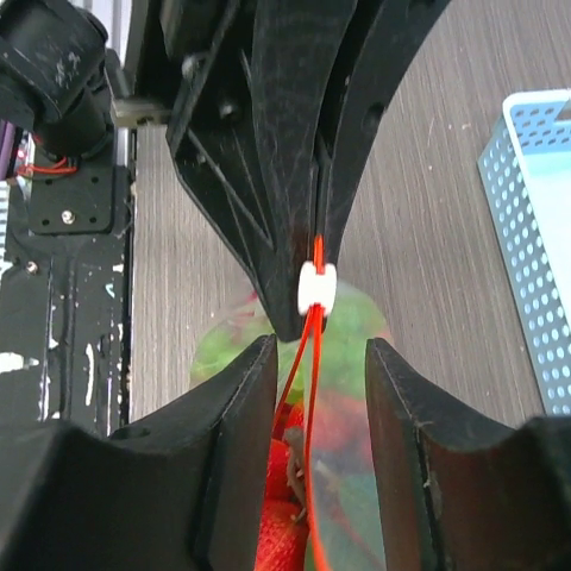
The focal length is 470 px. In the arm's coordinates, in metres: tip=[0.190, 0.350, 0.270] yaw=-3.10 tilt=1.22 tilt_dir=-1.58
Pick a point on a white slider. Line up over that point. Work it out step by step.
White slider: pixel (315, 286)
Spot straight below the gripper: (285, 413)
Error right in the picture: about -0.001 m
Error up in the picture: about 0.018 m
Picture right, in the arm's axes = (cos(yaw), sin(yaw)) = (cos(-3.10), sin(-3.10)) = (-0.999, -0.042)
Picture up, in the arm's axes = (-sin(yaw), cos(yaw)) = (0.042, -0.999)
Move = error right * picture right + error up * picture up = -0.001 * (-0.999, -0.042) + 0.018 * (0.042, -0.999) = (0.002, -0.018) m
Target = tip + move = (0.190, 0.350) + (0.002, -0.018) = (0.192, 0.332) m
Distance to move = sqrt(0.002^2 + (-0.018)^2) = 0.018 m
Lined up before the move (within 0.02 m)? 0.018 < 0.02, so yes
